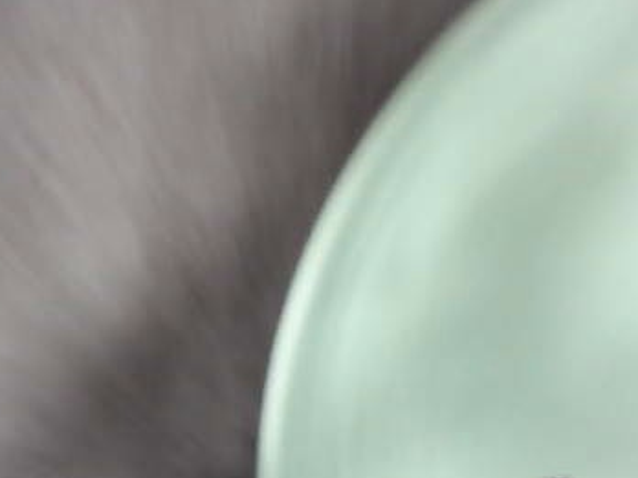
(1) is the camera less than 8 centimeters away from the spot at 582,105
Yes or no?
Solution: no
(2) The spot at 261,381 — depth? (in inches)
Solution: 6.2
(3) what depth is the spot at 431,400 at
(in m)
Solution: 0.160
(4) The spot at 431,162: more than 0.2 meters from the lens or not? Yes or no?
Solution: no
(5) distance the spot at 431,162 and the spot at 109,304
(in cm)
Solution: 6.4
